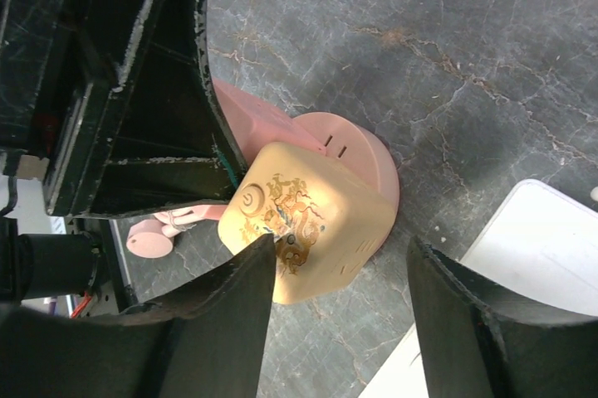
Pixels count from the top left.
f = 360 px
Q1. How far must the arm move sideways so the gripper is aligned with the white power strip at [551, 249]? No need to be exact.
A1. right by 9 cm

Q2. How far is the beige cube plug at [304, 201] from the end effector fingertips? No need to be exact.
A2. approx. 2 cm

